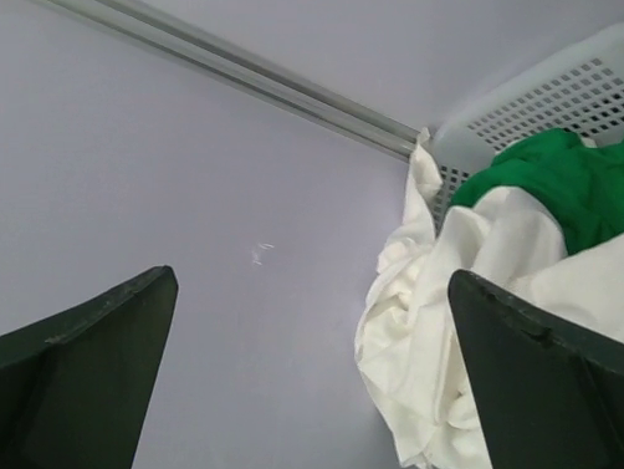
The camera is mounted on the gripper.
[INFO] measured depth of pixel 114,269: 42 centimeters
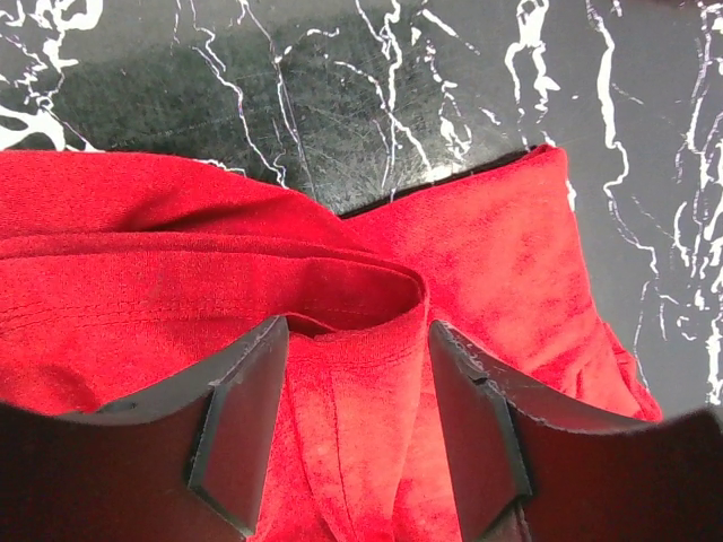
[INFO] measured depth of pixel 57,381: 16 centimeters
